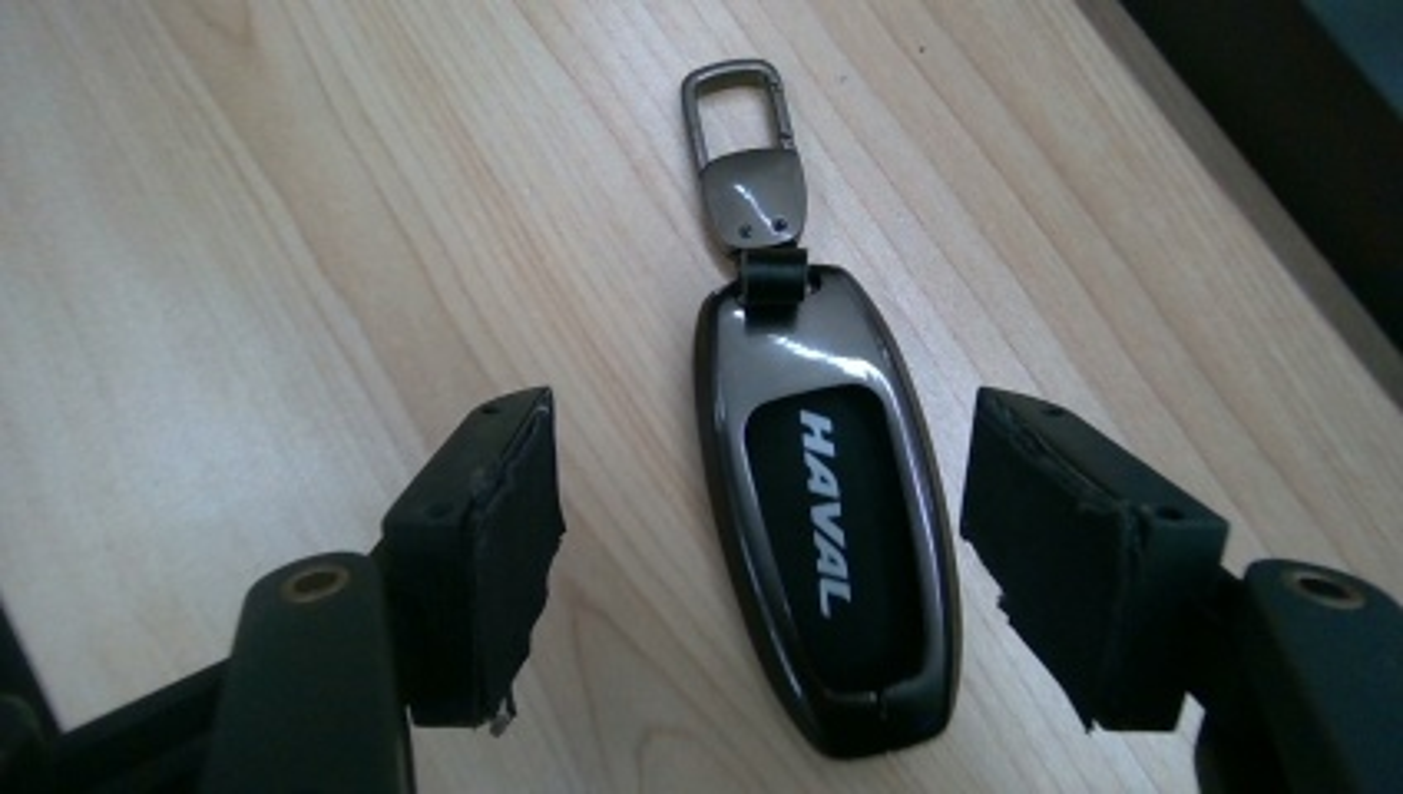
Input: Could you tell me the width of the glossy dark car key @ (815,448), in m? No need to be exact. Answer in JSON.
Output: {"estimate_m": 0.04}
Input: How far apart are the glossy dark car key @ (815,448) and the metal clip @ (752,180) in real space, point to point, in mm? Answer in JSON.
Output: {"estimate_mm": 55}
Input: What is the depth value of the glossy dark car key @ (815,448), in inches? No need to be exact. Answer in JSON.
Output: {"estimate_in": 5}
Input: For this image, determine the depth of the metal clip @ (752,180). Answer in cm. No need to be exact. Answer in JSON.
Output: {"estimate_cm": 14}
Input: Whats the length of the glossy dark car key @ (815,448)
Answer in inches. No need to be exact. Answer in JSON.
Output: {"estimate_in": 5}
